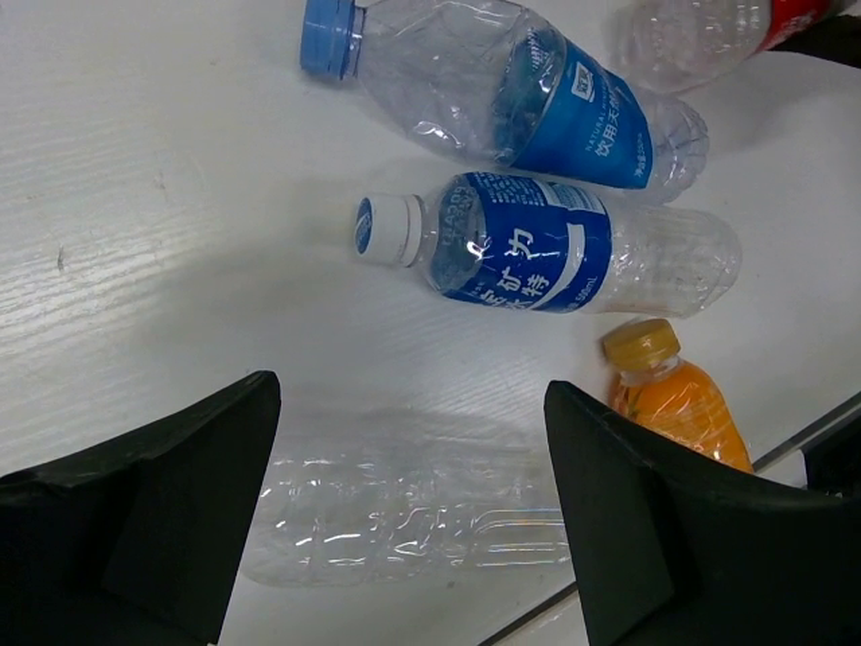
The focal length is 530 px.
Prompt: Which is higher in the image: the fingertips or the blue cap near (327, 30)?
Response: The blue cap near (327, 30)

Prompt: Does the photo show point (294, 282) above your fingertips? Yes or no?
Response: Yes

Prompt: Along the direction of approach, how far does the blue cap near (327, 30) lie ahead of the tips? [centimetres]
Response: 14.9

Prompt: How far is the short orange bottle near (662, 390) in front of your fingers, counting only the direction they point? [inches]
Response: 3.2

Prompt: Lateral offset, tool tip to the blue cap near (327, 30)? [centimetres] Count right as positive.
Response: -3.8

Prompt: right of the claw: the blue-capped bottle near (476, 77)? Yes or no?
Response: Yes

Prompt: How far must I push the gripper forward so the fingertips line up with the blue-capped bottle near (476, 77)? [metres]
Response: 0.199

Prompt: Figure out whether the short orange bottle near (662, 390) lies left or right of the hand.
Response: right

